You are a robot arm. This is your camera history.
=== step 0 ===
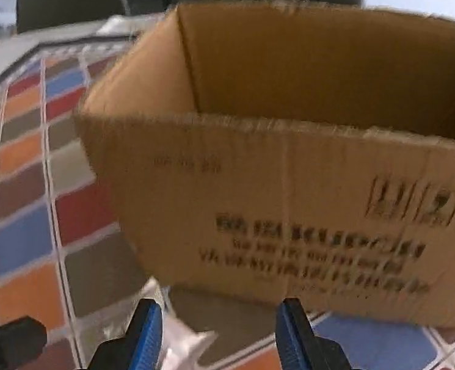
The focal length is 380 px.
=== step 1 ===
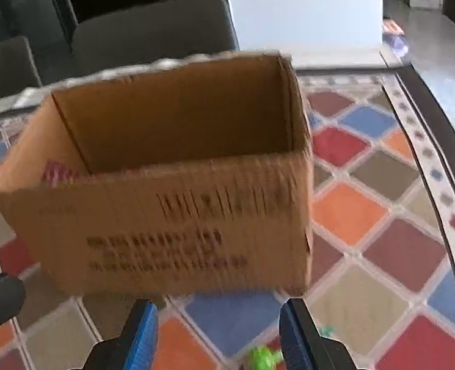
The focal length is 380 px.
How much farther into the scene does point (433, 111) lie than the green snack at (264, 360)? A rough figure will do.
9 inches
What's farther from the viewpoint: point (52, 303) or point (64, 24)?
point (64, 24)
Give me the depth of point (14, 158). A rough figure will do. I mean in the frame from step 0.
16 inches
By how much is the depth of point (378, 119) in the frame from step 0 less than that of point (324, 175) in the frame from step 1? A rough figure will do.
5 inches
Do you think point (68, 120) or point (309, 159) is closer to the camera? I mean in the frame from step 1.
point (309, 159)
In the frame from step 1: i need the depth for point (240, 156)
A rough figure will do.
15 inches
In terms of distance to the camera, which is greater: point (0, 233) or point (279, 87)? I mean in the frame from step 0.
point (0, 233)
